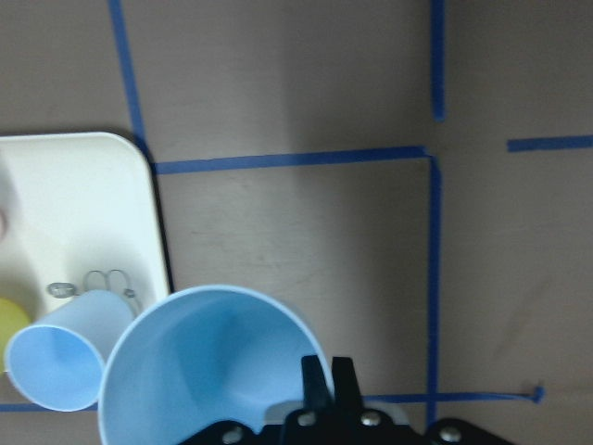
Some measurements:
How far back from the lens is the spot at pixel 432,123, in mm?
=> It's 342 millimetres away.
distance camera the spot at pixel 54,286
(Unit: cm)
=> Roughly 39.1 centimetres.
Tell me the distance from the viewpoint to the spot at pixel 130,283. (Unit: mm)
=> That's 389 millimetres.
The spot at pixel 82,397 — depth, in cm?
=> I'd estimate 32.8 centimetres.
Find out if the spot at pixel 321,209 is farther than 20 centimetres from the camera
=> Yep
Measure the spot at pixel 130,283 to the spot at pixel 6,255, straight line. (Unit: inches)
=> Approximately 4.4 inches.
